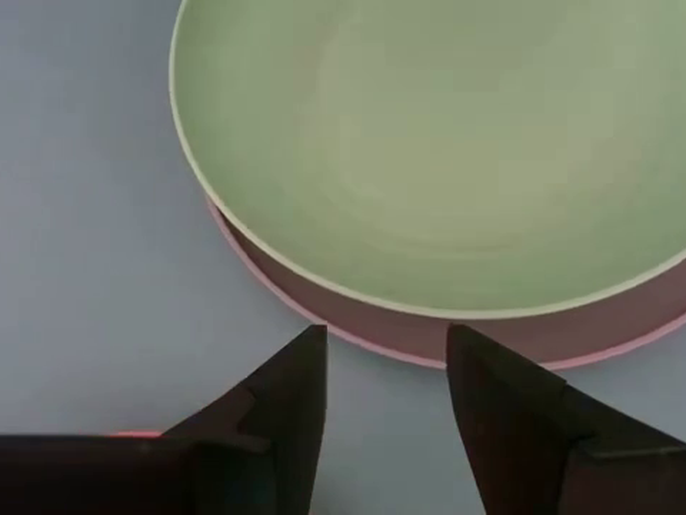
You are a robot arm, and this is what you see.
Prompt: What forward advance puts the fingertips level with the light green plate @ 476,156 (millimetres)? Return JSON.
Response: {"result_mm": 110}

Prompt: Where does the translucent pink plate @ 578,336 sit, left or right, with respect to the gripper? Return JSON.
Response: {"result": "right"}

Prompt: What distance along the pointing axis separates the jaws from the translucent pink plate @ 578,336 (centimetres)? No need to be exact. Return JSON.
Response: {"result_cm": 5}

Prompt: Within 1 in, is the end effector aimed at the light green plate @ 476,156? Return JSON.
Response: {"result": false}

